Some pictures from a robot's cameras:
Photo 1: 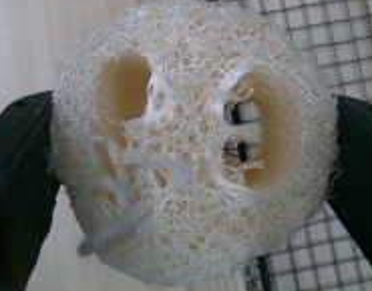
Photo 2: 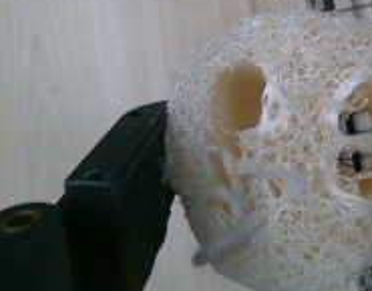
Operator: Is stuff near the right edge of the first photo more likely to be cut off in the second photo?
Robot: yes
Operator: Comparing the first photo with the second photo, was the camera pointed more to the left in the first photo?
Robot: no
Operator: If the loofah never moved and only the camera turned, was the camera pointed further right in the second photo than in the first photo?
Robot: no
